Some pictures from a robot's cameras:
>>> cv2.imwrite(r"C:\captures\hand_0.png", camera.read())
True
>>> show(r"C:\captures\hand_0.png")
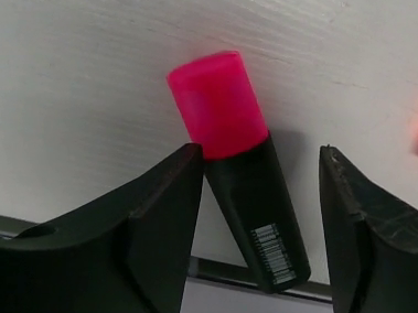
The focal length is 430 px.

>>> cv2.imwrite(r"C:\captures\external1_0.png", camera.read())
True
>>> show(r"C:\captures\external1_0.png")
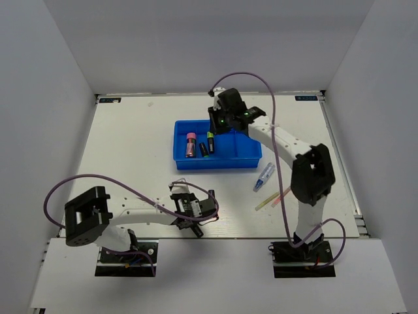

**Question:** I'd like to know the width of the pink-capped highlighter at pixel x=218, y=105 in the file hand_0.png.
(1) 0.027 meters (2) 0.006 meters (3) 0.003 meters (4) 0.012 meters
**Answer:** 1

